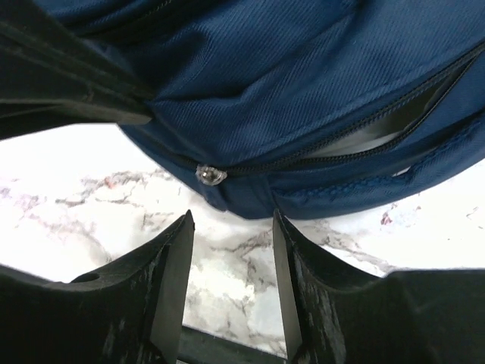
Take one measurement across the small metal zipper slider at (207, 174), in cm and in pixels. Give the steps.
Real span ≈ 1.3 cm
Edges: (196, 171), (223, 180)
Apparent span = √((223 − 196)² + (180 − 171)²) = 28 px
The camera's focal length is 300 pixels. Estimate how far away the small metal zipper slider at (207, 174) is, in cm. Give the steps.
Distance from the camera = focal length × real span / apparent span = 300 × 1.3 / 28 = 13.9 cm
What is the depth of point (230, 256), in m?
0.223
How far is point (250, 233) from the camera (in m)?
0.222
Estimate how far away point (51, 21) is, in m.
0.076
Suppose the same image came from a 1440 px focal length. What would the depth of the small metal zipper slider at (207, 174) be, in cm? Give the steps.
Distance from the camera = focal length × real span / apparent span = 1440 × 1.3 / 28 = 66.9 cm
